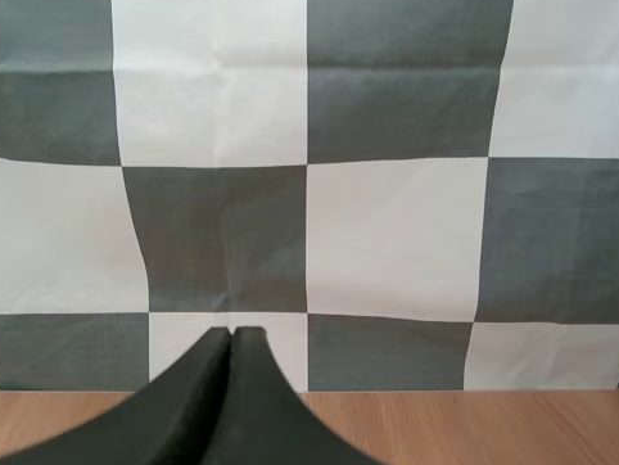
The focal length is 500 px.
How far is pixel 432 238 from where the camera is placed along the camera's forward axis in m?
0.444

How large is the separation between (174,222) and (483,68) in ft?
0.944

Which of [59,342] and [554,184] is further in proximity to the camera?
[59,342]

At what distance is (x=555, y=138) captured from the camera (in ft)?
1.366

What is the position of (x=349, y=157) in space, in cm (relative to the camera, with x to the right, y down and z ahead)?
(3.3, -6.3, 41.4)

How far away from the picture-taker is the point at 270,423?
70 millimetres

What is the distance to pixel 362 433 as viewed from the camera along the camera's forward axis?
1.451ft

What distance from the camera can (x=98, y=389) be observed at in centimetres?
48.2

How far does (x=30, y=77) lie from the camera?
388 millimetres

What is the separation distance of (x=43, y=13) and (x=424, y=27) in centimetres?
29.8

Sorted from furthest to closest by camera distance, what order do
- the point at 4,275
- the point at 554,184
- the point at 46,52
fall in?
the point at 4,275 → the point at 554,184 → the point at 46,52

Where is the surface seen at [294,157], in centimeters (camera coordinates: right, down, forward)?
(-1.2, -6.2, 41.1)

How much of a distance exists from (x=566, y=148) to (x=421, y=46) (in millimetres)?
152

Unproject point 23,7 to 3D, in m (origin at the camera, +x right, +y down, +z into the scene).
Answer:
(-0.224, -0.177, 0.372)

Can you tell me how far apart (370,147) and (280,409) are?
0.354 m

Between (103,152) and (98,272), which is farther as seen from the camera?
(98,272)

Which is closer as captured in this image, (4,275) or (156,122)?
(156,122)

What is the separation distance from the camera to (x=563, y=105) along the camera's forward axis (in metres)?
0.408

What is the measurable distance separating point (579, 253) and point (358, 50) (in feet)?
0.862

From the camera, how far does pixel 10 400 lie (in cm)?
46.6

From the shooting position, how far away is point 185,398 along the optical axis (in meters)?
0.077

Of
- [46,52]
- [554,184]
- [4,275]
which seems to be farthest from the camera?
[4,275]

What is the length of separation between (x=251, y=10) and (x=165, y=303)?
276 mm
